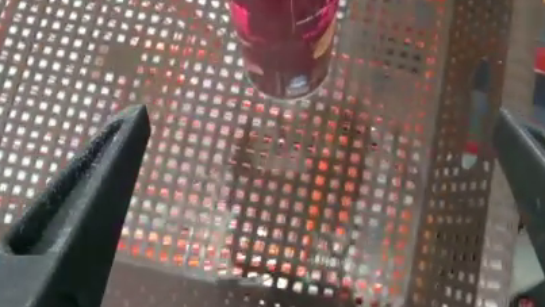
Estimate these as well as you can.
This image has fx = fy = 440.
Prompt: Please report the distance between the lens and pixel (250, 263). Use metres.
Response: 0.317 metres or so.

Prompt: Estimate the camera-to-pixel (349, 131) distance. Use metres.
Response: Estimated at 0.329 metres.

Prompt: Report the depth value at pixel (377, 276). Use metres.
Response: About 0.311 metres.

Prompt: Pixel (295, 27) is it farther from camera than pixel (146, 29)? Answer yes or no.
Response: no

